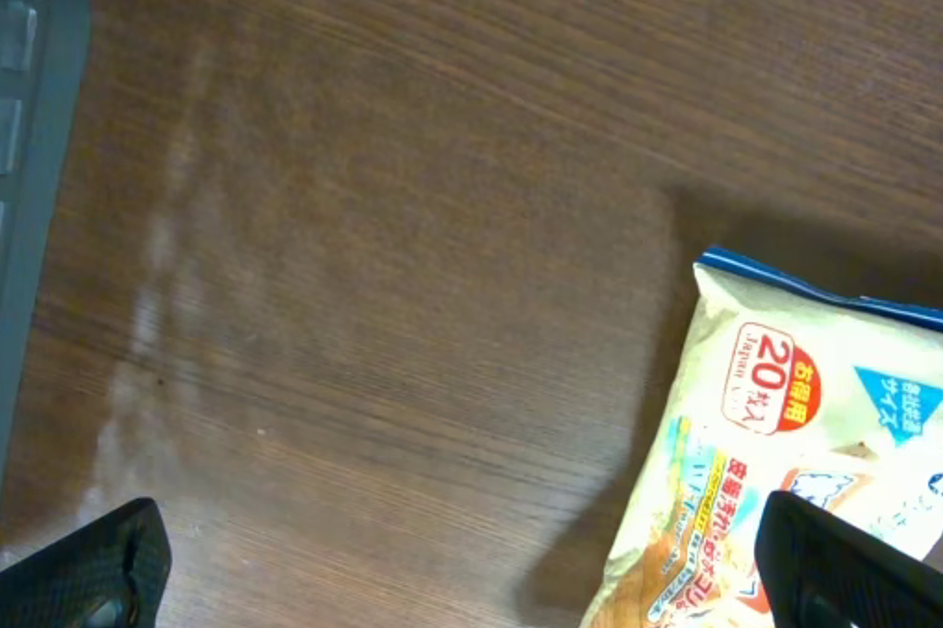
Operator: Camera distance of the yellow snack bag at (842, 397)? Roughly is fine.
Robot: 8 inches or so.
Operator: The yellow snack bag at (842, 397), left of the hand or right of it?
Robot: Going by the photo, right.
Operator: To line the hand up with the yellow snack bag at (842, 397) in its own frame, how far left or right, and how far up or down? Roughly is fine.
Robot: You'd move 5 inches right and 2 inches down.
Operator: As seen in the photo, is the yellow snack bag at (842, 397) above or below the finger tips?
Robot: The yellow snack bag at (842, 397) appears above the finger tips in the photo.
